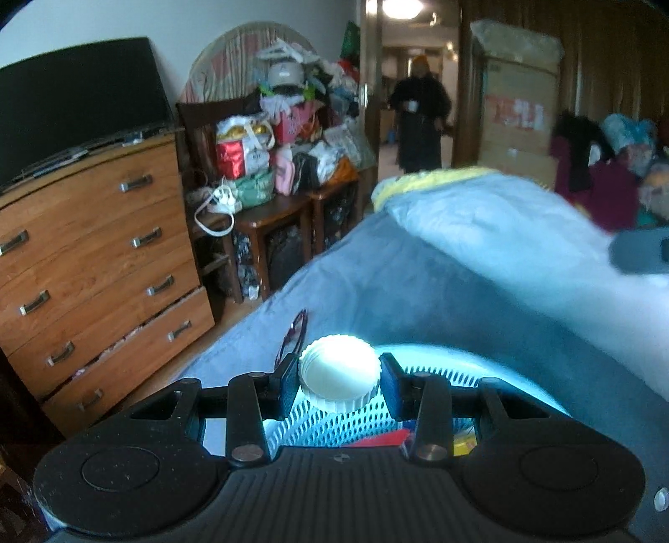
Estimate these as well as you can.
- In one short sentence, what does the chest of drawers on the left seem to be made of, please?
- It seems to be made of wood.
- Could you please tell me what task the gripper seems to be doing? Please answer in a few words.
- Holding a white cap over a basket.
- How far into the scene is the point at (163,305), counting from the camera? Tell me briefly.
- Roughly 40.7 inches.
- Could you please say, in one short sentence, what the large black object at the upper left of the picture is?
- It is a flat-screen television.
